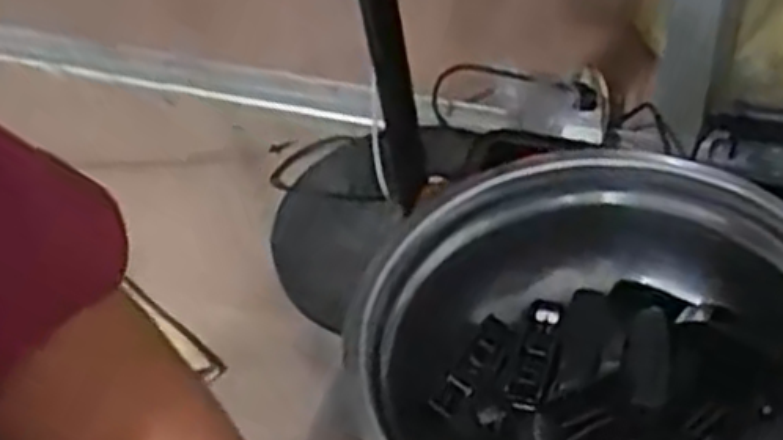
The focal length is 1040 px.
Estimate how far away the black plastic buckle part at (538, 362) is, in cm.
45.2
